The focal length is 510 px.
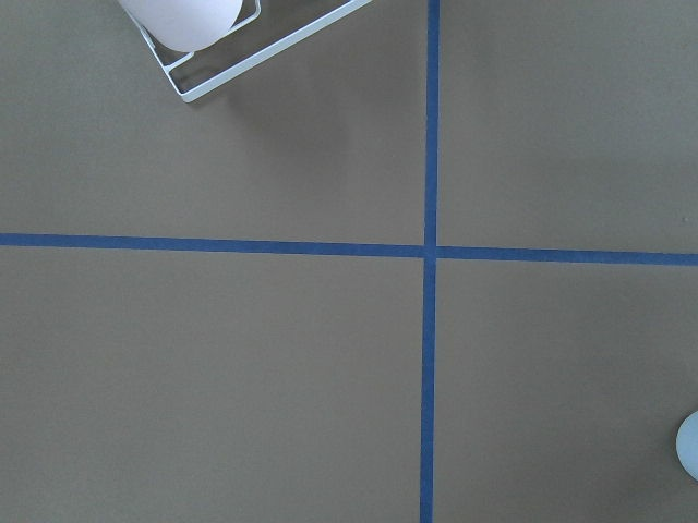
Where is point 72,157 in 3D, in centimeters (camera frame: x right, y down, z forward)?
(-23.0, -8.9, 42.1)

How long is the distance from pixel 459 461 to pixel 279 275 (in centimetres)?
20.4

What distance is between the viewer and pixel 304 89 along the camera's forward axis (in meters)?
0.423

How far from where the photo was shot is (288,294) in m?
0.408

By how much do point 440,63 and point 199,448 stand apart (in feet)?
1.209

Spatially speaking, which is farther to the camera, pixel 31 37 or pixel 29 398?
pixel 31 37

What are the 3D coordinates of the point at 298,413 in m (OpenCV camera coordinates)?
(-0.040, 0.118, 0.400)

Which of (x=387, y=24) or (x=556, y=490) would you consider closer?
(x=556, y=490)

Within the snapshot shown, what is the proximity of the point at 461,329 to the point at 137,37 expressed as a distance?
0.364 meters

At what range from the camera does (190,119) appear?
0.422m

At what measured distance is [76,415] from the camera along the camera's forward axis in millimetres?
402

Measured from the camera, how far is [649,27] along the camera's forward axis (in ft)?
1.393

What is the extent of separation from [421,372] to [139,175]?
28.0 cm

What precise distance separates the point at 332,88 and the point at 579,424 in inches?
13.22

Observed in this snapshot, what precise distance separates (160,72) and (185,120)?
1.87 inches

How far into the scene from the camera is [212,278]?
0.410 m

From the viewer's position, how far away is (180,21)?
0.318 m

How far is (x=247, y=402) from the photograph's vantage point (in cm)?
40.1

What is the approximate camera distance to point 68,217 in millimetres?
416

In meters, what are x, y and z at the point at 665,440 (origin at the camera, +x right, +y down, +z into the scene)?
(0.248, 0.138, 0.395)
